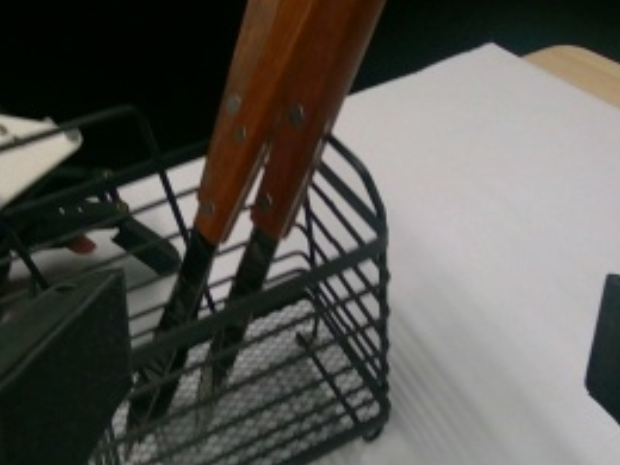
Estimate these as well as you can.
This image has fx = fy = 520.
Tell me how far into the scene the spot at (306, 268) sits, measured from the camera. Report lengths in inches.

12.7 inches

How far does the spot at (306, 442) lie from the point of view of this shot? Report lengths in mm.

234 millimetres

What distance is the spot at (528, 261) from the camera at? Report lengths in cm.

29.9 centimetres

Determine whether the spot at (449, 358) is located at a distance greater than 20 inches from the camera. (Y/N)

N

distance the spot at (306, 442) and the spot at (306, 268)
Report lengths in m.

0.116 metres

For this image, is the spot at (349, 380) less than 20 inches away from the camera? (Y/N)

Y

